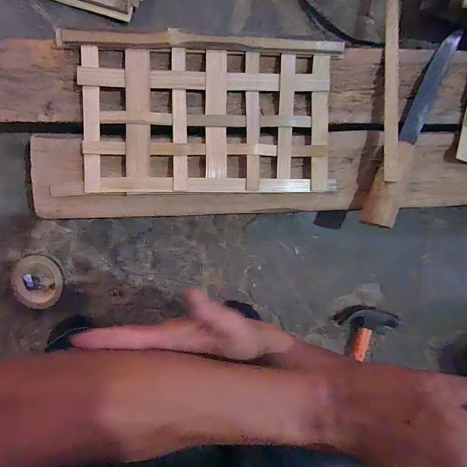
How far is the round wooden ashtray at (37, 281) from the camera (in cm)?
43.7
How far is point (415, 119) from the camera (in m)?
0.375
